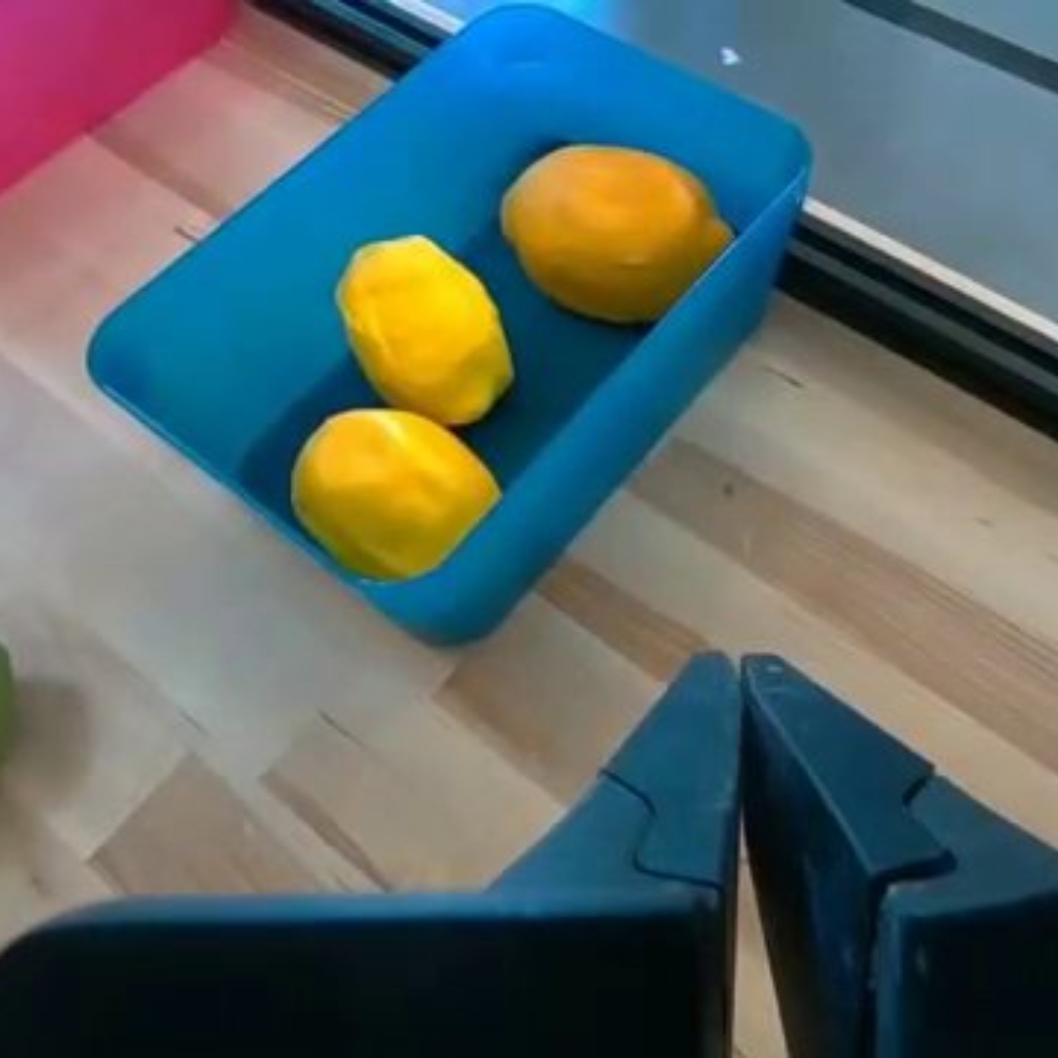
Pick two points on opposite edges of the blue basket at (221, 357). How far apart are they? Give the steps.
Physical size ≈ 18.9 cm
Edge pixels: (265, 516), (655, 61)
Apparent size = sqrt((655 - 265)^2 + (516 - 61)^2) = 599 px
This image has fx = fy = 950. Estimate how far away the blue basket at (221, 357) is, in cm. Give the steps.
Depth = focal length * physical size / apparent size = 950 * 18.9 / 599 = 30.0 cm
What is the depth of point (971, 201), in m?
1.529
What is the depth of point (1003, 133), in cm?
160.4
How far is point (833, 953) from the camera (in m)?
0.069
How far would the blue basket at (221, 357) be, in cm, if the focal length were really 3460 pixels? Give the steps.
Depth = focal length * physical size / apparent size = 3460 * 18.9 / 599 = 109.2 cm
